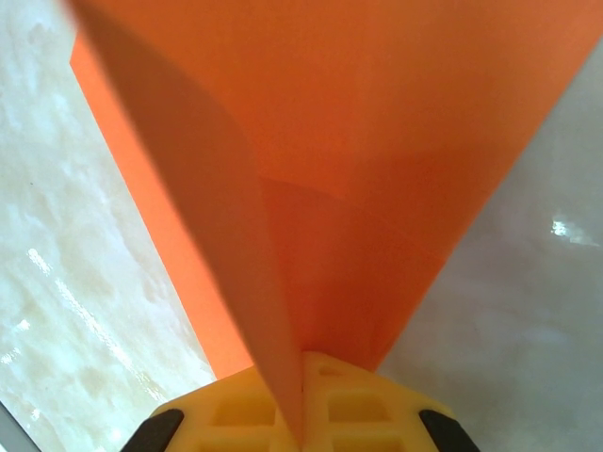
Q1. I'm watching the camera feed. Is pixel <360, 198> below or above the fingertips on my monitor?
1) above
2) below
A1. 1) above

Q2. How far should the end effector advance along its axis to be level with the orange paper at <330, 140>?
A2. 9 mm

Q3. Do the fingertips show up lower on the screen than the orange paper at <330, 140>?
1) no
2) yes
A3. 2) yes

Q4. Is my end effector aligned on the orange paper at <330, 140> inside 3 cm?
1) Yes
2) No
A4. 2) No

